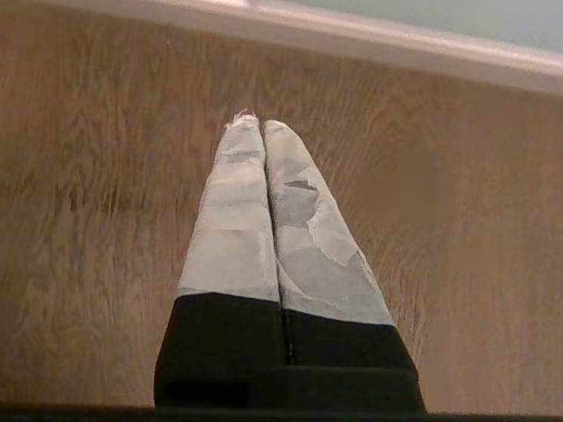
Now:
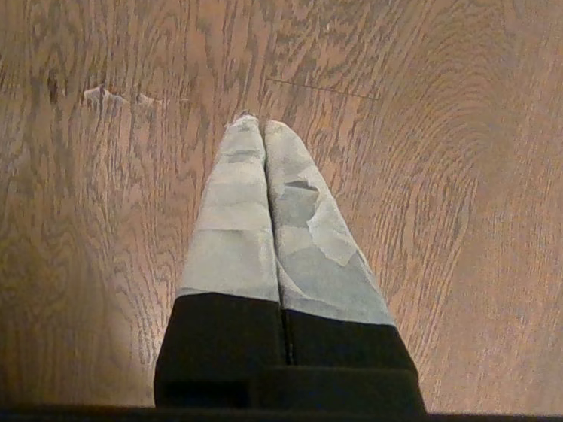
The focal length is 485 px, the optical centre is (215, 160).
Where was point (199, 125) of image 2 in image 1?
[191, 228]
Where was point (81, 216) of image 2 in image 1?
[88, 308]
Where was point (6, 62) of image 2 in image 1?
[38, 178]
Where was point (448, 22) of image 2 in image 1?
[382, 146]
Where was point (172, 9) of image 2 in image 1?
[171, 138]
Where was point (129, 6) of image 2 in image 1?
[137, 136]
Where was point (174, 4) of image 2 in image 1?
[172, 135]
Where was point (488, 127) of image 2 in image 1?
[427, 227]
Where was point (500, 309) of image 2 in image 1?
[471, 396]
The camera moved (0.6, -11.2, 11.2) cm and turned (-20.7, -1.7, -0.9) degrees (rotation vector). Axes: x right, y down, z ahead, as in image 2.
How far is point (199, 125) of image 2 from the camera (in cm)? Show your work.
Same point in image 1: (191, 228)
Lens distortion: small
With the camera's turn undone = (191, 228) rotated by (20.7, 1.7, 0.9) degrees = (206, 50)
Shift in y = 50 - 125 = -75 px
Pixels from centre = 50 - 160 = -110 px
Depth = (focal length * move down - pixels from centre * move ahead) / shift = (485 * (-11.2) - (-110) * 11.2) / (-75) = (-5432 - (-1232)) / (-75) = -4200 / (-75) = 56.0 cm
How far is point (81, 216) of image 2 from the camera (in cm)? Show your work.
Same point in image 1: (88, 308)
Lens distortion: small
With the camera's turn undone = (88, 308) rotated by (20.7, 1.7, 0.9) degrees = (107, 126)
Shift in y = 126 - 216 = -90 px
Pixels from centre = 126 - 160 = -34 px
Depth = (focal length * move down - pixels from centre * move ahead) / shift = (485 * (-11.2) - (-34) * 11.2) / (-90) = (-5432 - (-380.8)) / (-90) = -5051.2 / (-90) = 56.1 cm
